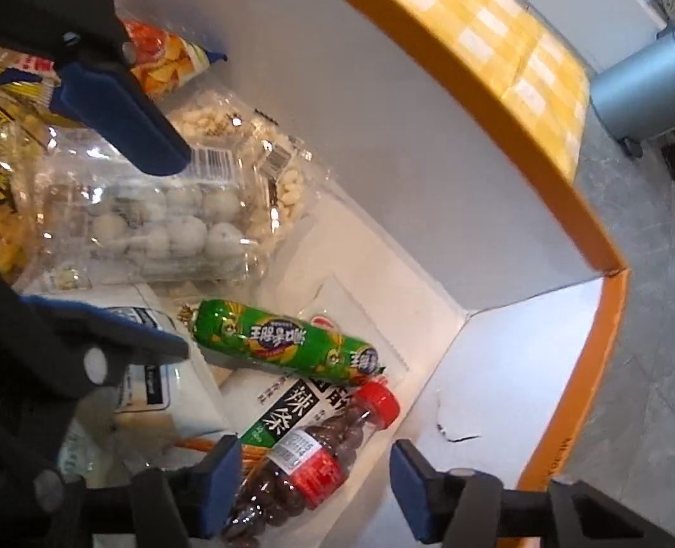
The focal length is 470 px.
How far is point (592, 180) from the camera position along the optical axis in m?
1.10

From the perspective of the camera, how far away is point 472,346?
0.24 m

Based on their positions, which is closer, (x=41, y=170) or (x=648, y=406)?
(x=41, y=170)

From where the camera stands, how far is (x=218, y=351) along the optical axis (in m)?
0.20

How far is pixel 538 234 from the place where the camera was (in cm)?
19.5

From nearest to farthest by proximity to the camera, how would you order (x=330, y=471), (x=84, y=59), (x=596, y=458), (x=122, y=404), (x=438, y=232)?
(x=84, y=59)
(x=122, y=404)
(x=330, y=471)
(x=438, y=232)
(x=596, y=458)

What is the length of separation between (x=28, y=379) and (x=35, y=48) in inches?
3.31

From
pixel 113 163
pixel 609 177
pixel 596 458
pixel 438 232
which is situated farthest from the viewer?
pixel 609 177

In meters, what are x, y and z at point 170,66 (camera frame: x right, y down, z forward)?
(-0.076, -0.100, 0.200)

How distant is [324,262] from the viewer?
23.3 centimetres

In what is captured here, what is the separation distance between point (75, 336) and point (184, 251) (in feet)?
0.29

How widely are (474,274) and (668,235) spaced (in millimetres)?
1404

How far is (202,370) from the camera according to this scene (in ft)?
0.56

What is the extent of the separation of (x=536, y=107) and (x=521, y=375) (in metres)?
0.26

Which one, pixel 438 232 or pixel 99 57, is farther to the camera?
pixel 438 232

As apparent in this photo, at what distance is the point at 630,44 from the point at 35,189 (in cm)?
155.0

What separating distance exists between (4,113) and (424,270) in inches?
8.71

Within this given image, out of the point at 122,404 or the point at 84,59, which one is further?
the point at 122,404

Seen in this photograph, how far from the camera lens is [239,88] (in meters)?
0.23

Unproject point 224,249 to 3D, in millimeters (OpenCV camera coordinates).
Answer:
(-46, -11, 194)

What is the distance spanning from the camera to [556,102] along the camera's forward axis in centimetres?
37.5

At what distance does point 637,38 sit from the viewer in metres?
1.09

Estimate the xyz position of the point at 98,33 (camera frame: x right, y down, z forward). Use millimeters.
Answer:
(-62, -66, 104)
